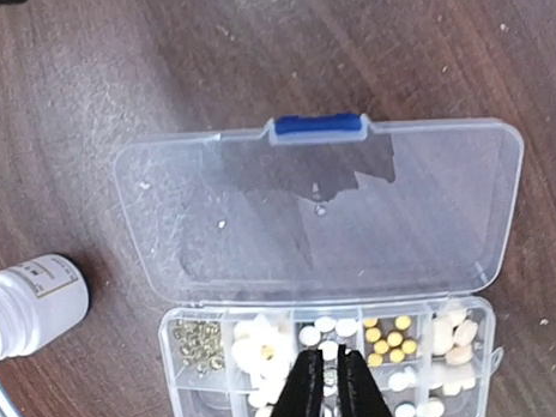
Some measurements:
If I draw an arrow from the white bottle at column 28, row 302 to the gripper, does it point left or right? Right
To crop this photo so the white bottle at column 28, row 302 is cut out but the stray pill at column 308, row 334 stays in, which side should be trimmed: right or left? Left
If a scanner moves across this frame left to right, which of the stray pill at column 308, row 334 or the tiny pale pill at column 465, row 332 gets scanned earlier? The stray pill
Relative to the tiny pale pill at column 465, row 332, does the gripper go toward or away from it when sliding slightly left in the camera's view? Away from
